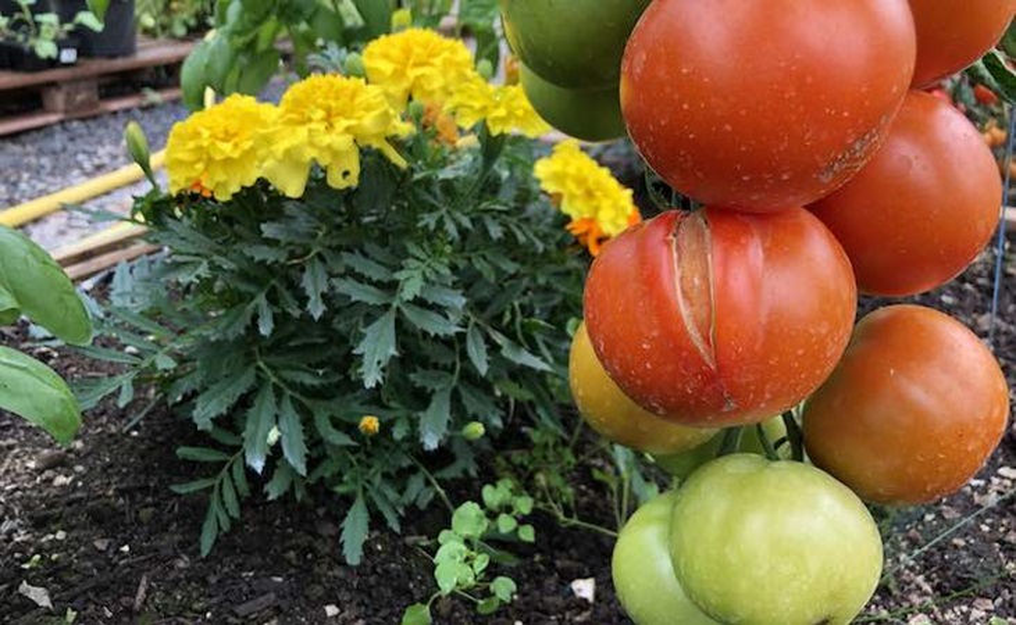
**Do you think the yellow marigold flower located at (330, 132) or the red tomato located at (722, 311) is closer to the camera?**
The red tomato

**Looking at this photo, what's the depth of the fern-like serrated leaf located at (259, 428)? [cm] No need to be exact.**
84 centimetres

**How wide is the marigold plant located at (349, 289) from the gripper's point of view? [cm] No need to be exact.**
25 centimetres

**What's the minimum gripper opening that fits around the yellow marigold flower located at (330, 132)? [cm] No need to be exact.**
6 centimetres

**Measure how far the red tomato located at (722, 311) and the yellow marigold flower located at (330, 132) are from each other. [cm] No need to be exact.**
36 centimetres

